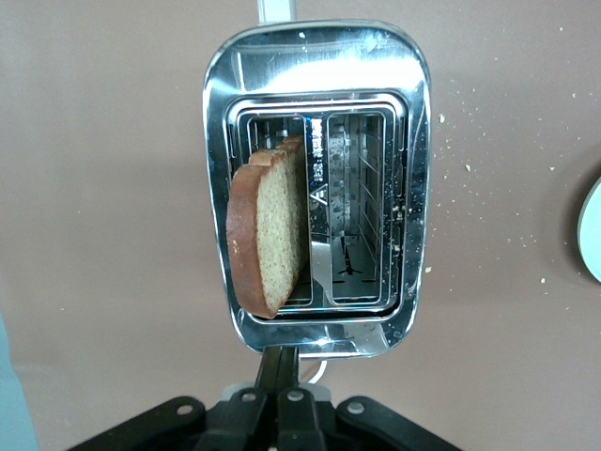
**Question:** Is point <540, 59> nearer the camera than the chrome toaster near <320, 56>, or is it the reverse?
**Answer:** chrome toaster near <320, 56>

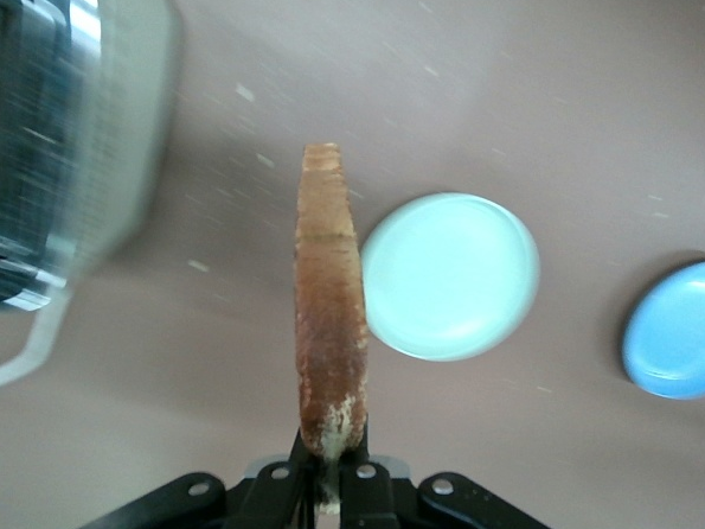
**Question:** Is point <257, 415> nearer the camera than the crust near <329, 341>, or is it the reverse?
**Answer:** crust near <329, 341>

